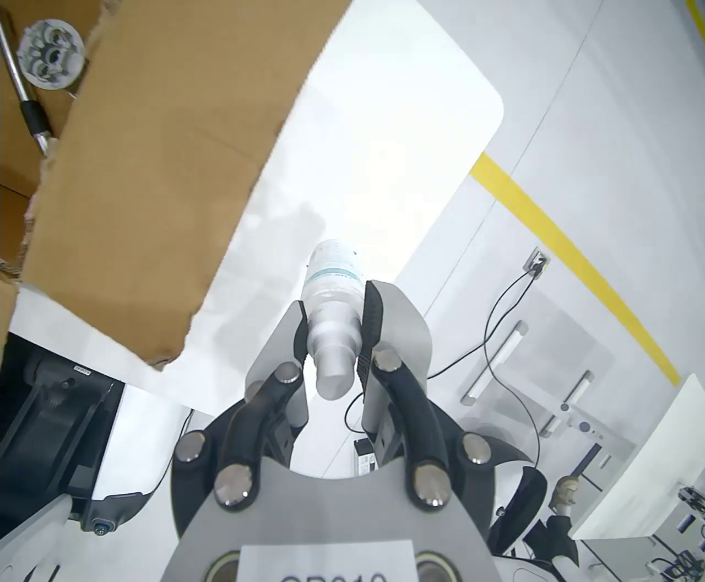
Operator: How far apart, point to point, are the point at (383, 188) and the worktop at (386, 138) in cm?
Robot: roughly 6.2 centimeters
Operator: Depth reading at the point at (337, 144) in cm?
Robot: roughly 32.7 centimeters
Operator: does the worktop at (386, 138) sit closer to the lens than the point at (473, 420) does
Robot: yes
Operator: How far does the camera sit from the point at (383, 188) in cm?
Robot: roughly 35.5 centimeters
Operator: Estimate depth: the point at (443, 310). Measure in cm.
Robot: roughly 113.8 centimeters
Operator: So how far away from us is the point at (538, 417) in this picture in cm?
Robot: roughly 145.8 centimeters
Operator: Give me the depth of the point at (531, 234). Measure in cm.
Robot: roughly 116.7 centimeters
